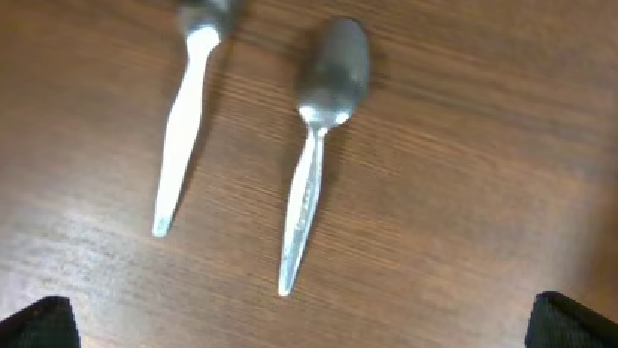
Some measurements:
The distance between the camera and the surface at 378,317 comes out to 0.236 meters.
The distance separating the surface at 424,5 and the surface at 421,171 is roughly 0.069 meters.
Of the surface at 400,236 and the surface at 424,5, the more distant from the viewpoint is the surface at 400,236.
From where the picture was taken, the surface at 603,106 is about 0.189 meters away.
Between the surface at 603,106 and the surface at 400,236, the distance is 0.098 meters.
